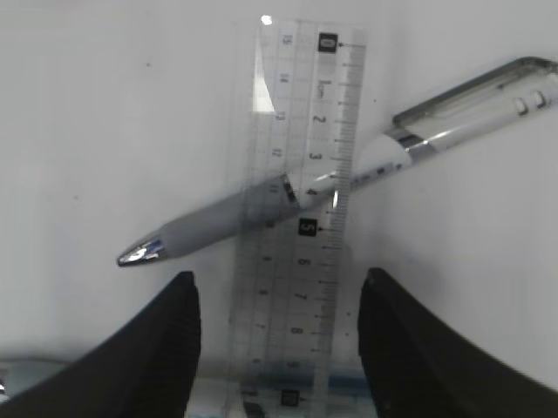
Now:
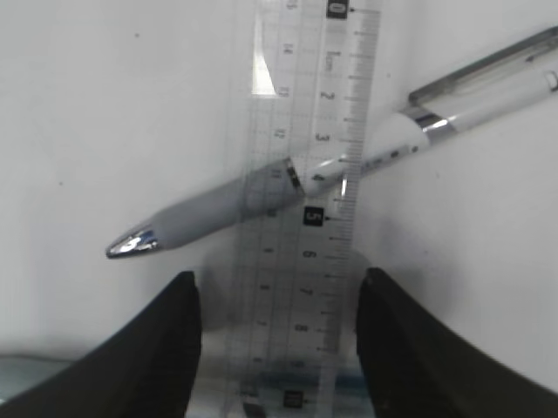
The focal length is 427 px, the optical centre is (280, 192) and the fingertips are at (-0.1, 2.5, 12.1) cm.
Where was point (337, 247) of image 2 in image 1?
[329, 255]
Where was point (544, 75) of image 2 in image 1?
[513, 101]
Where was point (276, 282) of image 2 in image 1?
[274, 287]
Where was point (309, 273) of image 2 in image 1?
[304, 280]
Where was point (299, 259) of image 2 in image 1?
[294, 266]
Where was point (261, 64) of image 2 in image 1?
[261, 91]
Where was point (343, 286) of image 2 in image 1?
[335, 291]
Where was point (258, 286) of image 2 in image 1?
[257, 292]
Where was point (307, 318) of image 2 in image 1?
[302, 321]
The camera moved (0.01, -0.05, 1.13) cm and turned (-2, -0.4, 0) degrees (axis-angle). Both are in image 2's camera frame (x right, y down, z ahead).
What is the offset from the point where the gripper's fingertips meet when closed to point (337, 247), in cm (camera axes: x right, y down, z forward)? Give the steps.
Same point in image 1: (329, 255)
Lens distortion: small
Without the rotation = (329, 255) rotated by (2, 0.4, 0) degrees = (332, 240)
Parallax in y = 240 - 247 = -7 px, too small to triangulate
Depth ≈ 11.1 cm
Right of the camera = (x - centre x) × depth / focal length = (337 - 280) × 11.1 / 427 = 1.5 cm
Down from the camera = (y - centre y) × depth / focal length = (247 - 192) × 11.1 / 427 = 1.4 cm
Offset = (right, down, depth) - fingertips = (1.5, 1.4, 11.1) - (-0.1, 2.5, 12.1) = (1.6, -1.1, -1.0) cm
Between the fingers? maybe
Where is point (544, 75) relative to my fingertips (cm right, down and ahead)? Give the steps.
Same point in image 1: (513, 101)
Lens distortion: small
Without the rotation = (513, 101) rotated by (2, 0.4, 0) degrees = (519, 85)
Parallax in x = 519 - 544 = -25 px
Pixels from centre = 519 - 280 = 239 px
Depth = (focal length × move right - pixels from centre × move ahead) / parallax = (427 × 0.01 - 239 × 1.13) / (-25) = (4.27 - 270.07) / (-25) = -265.8 / (-25) = 10.6 cm
Right of the camera = (x - centre x) × depth / focal length = (544 - 280) × 10.6 / 427 = 6.6 cm
Down from the camera = (y - centre y) × depth / focal length = (75 - 192) × 10.6 / 427 = -2.9 cm
Offset = (right, down, depth) - fingertips = (6.6, -2.9, 10.6) - (-0.1, 2.5, 12.1) = (6.7, -5.4, -1.5) cm
Between the fingers? no
